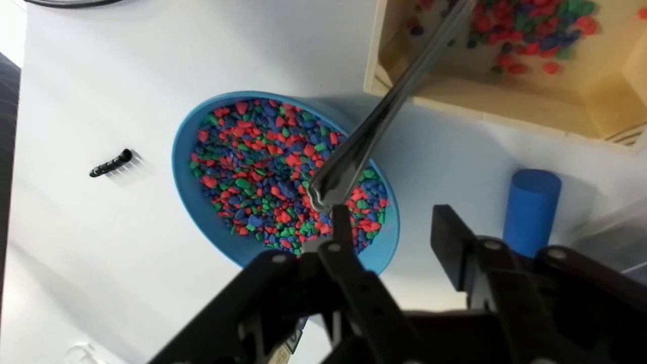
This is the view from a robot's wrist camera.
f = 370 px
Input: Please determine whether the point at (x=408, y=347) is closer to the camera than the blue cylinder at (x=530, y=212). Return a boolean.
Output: true
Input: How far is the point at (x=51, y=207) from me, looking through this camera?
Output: ~52.3 cm
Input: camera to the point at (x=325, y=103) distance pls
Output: ~28.1 cm
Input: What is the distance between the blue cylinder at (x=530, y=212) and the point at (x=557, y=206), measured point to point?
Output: ~3.7 cm
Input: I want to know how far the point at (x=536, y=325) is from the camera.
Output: ~8.1 cm
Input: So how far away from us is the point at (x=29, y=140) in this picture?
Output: ~44.2 cm
